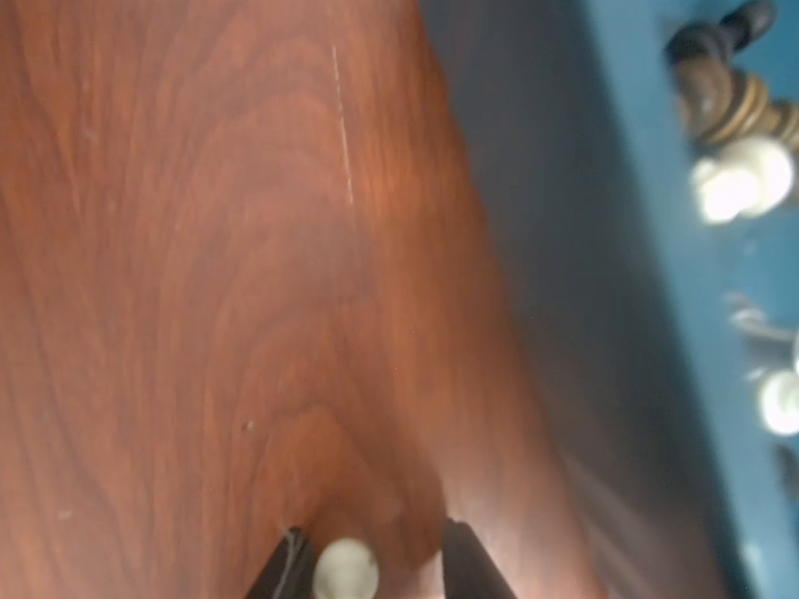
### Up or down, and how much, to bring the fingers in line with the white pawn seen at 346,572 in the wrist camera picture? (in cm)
down: 0.6

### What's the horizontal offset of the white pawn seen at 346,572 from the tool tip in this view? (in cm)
left: 0.9

